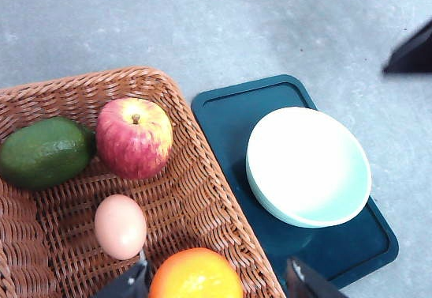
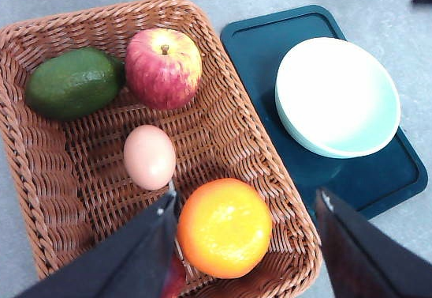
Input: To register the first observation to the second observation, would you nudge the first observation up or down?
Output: Up.
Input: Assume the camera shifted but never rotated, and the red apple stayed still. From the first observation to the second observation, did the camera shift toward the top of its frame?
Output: No.
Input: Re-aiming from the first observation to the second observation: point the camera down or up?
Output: Down.
